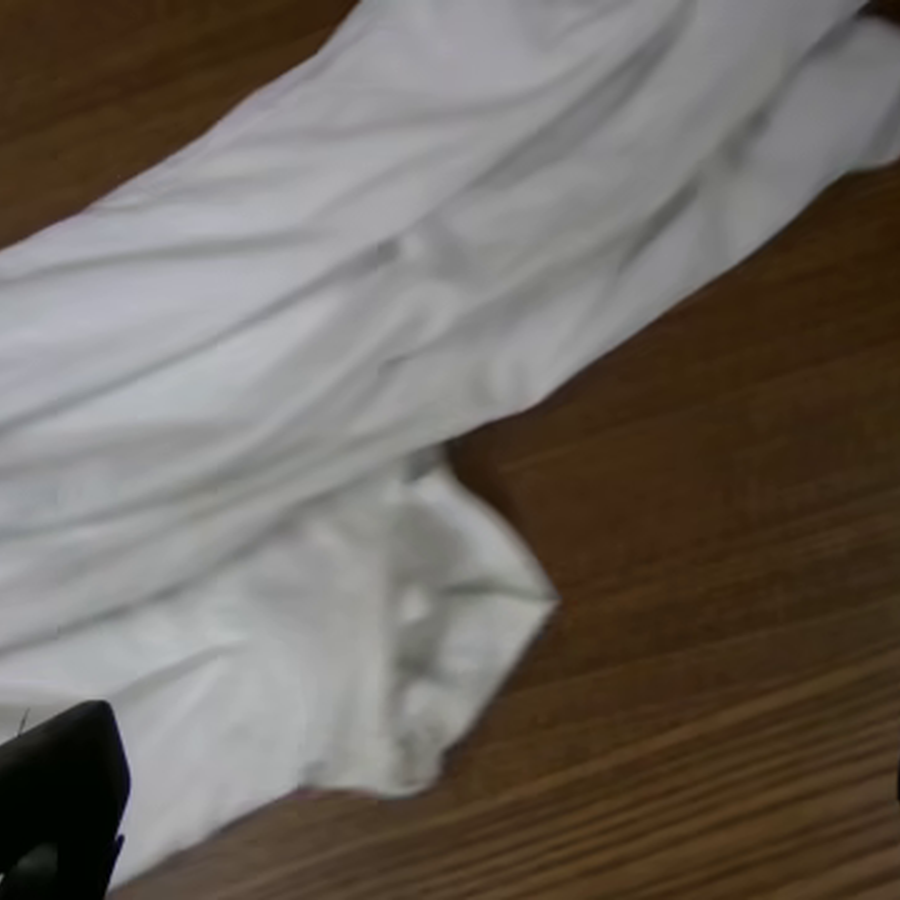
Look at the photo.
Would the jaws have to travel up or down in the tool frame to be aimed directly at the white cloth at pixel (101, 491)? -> down
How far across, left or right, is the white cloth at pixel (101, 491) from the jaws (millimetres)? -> left: 143 mm
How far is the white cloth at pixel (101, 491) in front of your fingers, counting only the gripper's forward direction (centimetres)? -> about 16.4 cm
